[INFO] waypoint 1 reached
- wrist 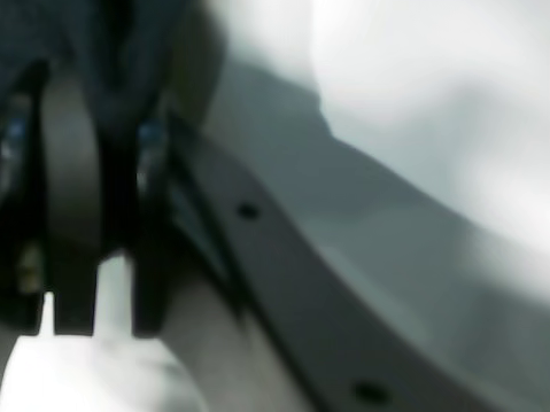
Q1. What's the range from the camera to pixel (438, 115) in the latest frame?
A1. 13.3 centimeters

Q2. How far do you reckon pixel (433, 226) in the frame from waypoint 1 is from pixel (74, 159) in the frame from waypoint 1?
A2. 7.8 centimeters

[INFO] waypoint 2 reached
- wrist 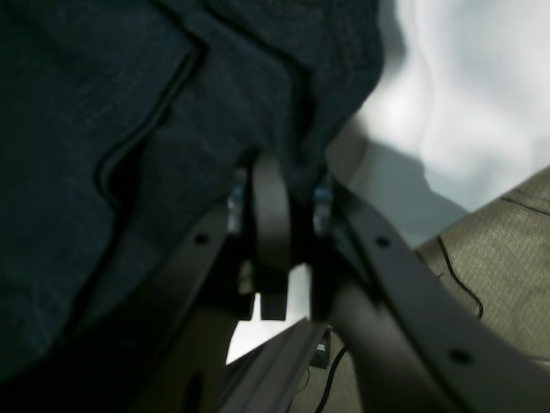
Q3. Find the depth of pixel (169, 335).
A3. 6.1 centimeters

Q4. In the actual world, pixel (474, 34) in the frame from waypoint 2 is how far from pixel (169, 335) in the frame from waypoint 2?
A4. 11.9 centimeters

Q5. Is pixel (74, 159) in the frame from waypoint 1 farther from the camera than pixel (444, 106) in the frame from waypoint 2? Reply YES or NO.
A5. NO

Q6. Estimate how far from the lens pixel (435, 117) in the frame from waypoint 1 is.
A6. 13.3 centimeters

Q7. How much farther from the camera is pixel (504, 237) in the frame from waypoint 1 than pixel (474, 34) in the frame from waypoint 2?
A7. 2.0 centimeters

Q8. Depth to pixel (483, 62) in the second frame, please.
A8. 11.9 centimeters

